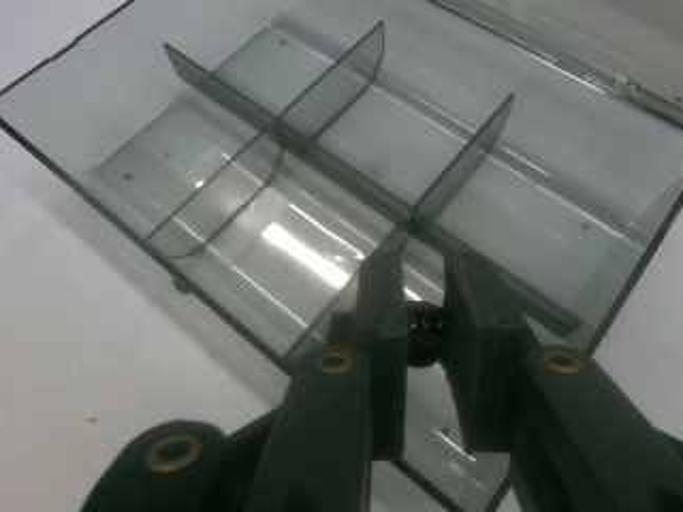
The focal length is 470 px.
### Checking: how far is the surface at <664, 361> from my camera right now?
0.143 m

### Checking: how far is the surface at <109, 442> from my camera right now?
0.151 m

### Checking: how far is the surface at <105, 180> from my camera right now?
0.190 m

